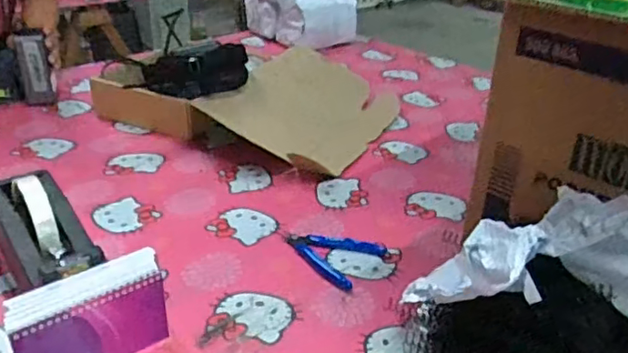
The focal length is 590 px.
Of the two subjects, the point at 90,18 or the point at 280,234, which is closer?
the point at 280,234

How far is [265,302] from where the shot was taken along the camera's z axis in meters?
0.618

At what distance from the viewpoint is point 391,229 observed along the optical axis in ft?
2.451

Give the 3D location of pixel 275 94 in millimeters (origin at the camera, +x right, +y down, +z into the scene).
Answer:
(-68, -144, 1031)

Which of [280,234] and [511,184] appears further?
[280,234]

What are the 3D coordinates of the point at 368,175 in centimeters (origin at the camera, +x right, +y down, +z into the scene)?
(7.9, -0.2, 86.2)

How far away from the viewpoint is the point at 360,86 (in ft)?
3.626

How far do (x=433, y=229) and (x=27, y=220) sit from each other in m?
0.466

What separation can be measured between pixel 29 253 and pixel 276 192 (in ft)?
1.115

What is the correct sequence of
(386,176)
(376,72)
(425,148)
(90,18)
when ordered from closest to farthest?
(386,176) < (425,148) < (376,72) < (90,18)

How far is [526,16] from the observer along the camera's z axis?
57.0 cm

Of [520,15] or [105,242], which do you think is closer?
[520,15]

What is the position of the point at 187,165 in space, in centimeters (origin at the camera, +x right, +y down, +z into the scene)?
(-18.8, -1.7, 88.0)

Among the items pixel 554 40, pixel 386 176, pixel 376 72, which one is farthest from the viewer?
pixel 376 72

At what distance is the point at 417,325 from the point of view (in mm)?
546

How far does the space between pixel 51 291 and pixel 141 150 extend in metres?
0.443

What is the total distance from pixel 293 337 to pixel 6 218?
12.19 inches

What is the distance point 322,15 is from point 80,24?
117.5cm

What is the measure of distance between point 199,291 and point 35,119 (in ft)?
1.841

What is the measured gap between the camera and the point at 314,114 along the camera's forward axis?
1034 mm

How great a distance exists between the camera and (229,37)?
61.73 inches

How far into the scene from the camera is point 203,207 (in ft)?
2.554

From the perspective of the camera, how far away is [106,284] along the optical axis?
1.704ft
